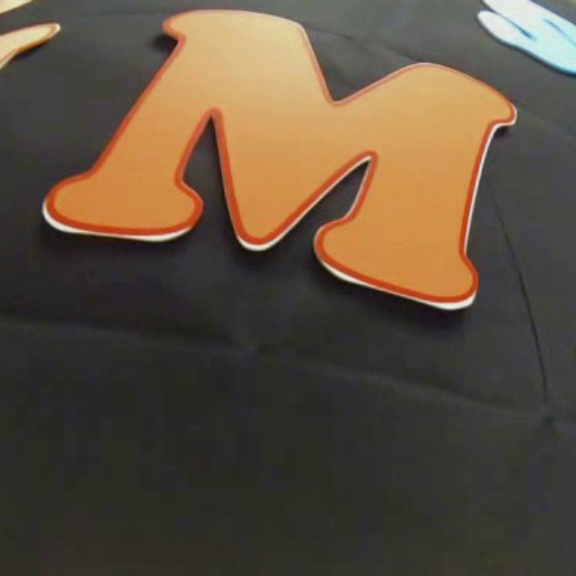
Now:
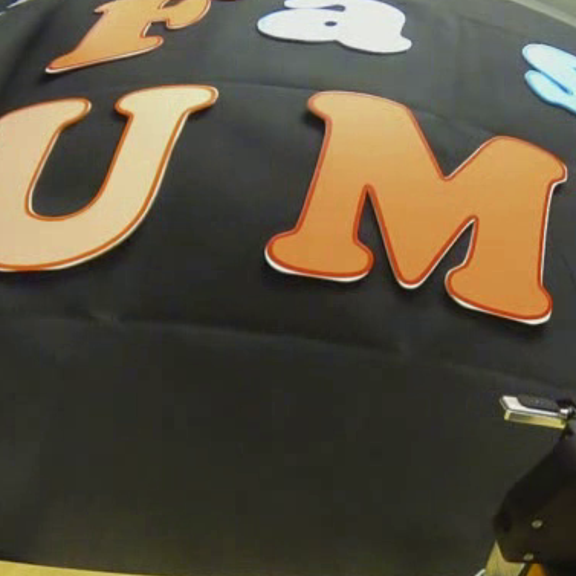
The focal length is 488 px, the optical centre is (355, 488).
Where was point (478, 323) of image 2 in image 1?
[365, 305]
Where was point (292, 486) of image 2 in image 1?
[74, 545]
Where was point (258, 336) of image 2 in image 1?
[22, 326]
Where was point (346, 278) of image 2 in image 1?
[156, 237]
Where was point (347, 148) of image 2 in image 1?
[195, 68]
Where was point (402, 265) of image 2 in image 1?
[247, 216]
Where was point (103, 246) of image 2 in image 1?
out of view
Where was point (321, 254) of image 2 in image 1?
[123, 203]
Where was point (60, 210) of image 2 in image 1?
out of view
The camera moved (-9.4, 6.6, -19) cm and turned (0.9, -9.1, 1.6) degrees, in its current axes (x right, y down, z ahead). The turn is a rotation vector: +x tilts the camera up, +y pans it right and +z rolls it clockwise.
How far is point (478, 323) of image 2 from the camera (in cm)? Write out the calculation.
Match in image 1: (365, 305)
Lens distortion: too large to triangulate
Estimated depth ≈ 57.3 cm
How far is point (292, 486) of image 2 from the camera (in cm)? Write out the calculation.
Match in image 1: (74, 545)
Lens distortion: too large to triangulate
Estimated depth ≈ 56.7 cm
